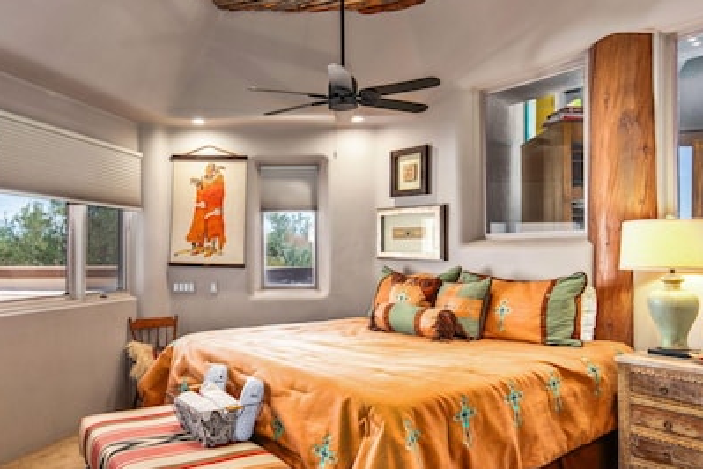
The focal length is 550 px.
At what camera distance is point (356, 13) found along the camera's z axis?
421 centimetres

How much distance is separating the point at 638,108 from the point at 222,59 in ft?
9.45

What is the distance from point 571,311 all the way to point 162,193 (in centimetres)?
327

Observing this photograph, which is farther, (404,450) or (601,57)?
(601,57)

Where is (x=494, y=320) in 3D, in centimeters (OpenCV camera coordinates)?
(87, 54, 358)

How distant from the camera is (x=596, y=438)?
294cm

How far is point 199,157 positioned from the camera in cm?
473

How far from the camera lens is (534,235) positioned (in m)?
4.21

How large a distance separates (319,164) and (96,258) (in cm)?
215

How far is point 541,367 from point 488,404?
50 centimetres

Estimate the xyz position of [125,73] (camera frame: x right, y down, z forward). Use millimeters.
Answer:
(-1622, -1157, 3784)

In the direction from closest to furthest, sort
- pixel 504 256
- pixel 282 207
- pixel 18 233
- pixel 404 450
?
pixel 404 450 → pixel 18 233 → pixel 504 256 → pixel 282 207

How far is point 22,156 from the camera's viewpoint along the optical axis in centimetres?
330

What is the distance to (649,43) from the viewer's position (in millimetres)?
3484

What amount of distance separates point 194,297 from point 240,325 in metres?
0.48

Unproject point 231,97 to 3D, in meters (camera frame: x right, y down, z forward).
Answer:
(-1.00, -1.12, 4.47)

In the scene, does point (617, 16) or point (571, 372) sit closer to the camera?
point (571, 372)

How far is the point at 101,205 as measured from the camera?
4.05 meters

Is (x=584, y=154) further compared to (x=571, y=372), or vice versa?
(x=584, y=154)

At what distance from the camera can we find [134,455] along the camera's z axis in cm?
218

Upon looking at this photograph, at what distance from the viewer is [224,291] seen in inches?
186

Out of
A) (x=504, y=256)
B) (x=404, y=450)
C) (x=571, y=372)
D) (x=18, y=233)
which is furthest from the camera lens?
(x=504, y=256)

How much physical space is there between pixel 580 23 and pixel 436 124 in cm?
128
